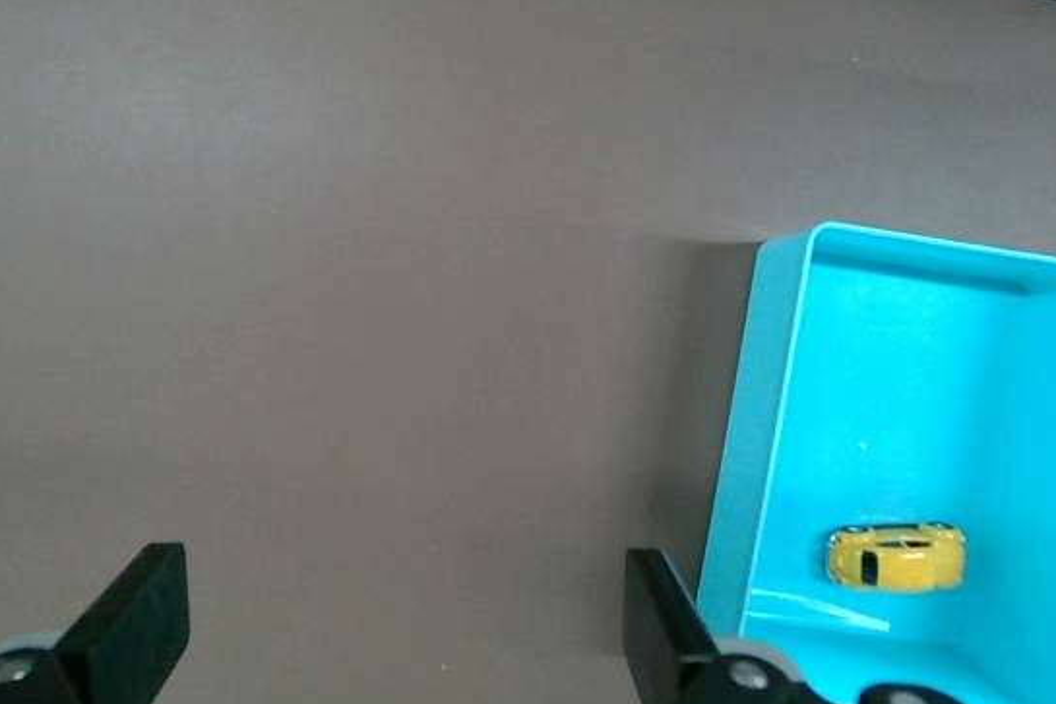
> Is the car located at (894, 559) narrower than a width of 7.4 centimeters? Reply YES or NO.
YES.
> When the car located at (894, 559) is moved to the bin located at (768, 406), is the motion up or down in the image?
up
